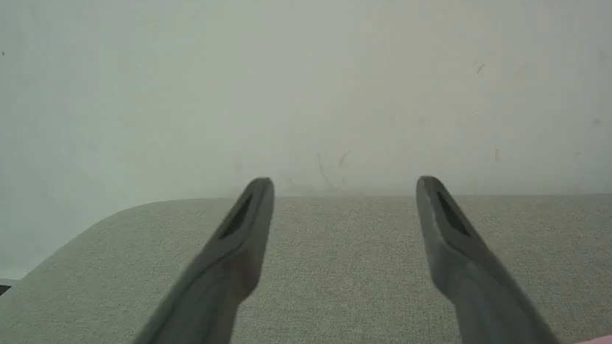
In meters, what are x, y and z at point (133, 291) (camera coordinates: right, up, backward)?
(-0.148, -0.102, -0.346)

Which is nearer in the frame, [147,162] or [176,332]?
[176,332]

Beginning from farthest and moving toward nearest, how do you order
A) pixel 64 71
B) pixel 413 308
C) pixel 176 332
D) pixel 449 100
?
pixel 64 71 > pixel 449 100 > pixel 413 308 > pixel 176 332

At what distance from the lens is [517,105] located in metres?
0.45

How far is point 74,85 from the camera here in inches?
24.12

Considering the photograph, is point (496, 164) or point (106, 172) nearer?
point (496, 164)

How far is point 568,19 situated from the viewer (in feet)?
1.25

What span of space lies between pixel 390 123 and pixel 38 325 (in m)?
0.43

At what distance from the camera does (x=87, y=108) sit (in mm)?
630

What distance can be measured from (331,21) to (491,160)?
30.1 cm

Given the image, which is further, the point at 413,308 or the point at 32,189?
the point at 32,189

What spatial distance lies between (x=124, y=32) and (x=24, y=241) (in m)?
0.56

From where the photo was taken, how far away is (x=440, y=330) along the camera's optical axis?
23.3 cm

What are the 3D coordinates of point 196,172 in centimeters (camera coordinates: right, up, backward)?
(-18.2, 0.1, -64.3)

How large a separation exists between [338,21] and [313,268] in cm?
31.3

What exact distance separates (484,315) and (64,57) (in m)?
0.69

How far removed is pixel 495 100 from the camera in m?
0.46

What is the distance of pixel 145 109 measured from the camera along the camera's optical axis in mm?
604

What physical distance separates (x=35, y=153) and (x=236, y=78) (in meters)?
0.43

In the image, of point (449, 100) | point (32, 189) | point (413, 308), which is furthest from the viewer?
point (32, 189)

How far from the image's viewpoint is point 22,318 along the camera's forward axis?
35.1 centimetres

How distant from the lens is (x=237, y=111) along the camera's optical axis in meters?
0.57

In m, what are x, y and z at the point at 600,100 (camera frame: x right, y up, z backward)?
(0.386, 0.091, -0.418)
